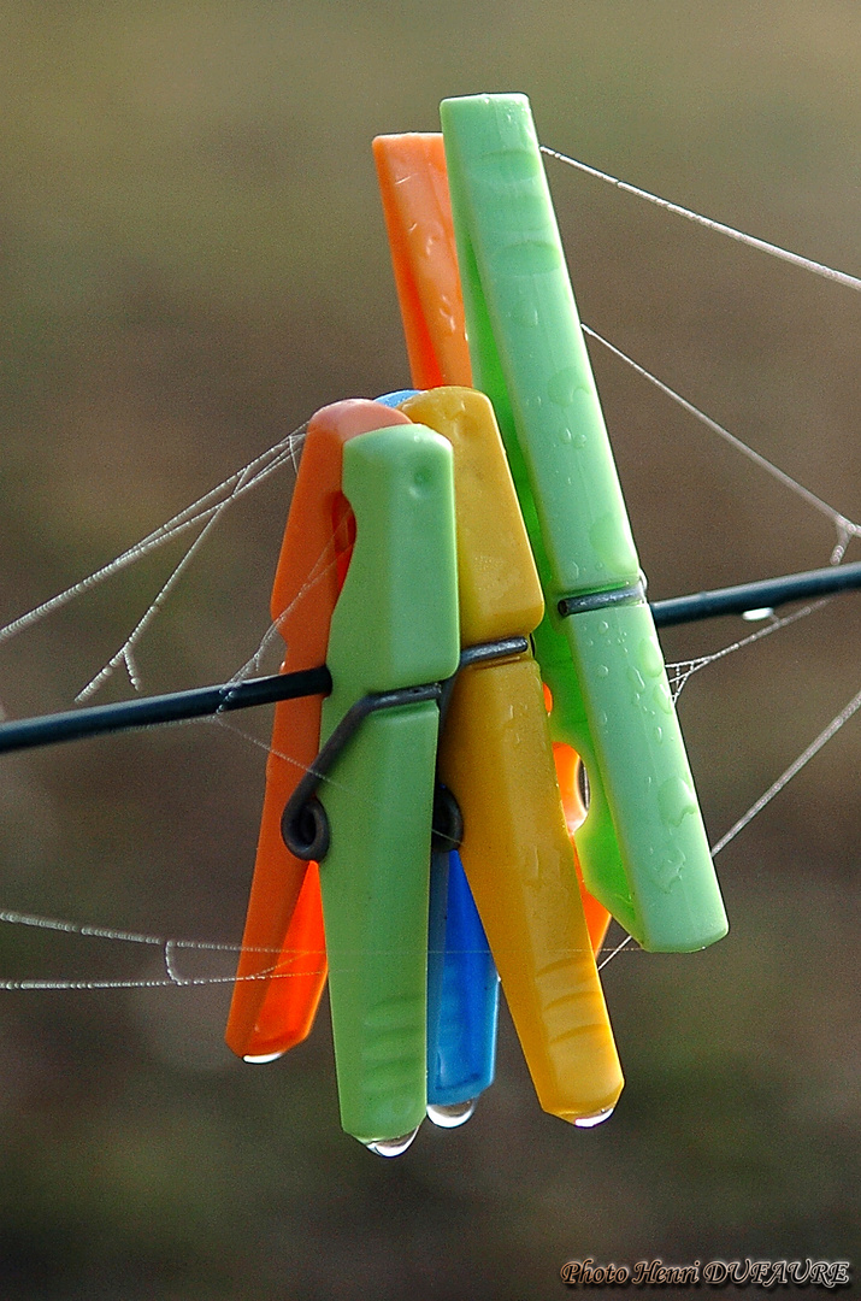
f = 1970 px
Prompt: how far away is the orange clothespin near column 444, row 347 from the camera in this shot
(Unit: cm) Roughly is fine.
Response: roughly 17 cm

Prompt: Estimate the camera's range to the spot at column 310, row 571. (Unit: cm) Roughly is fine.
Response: roughly 16 cm

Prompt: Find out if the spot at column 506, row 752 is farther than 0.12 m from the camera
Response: yes

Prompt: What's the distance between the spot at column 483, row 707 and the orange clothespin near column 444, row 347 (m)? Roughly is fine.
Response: roughly 0.04 m

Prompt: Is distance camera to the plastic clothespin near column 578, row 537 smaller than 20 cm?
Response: yes

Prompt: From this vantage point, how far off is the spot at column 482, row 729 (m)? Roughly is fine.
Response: roughly 0.16 m

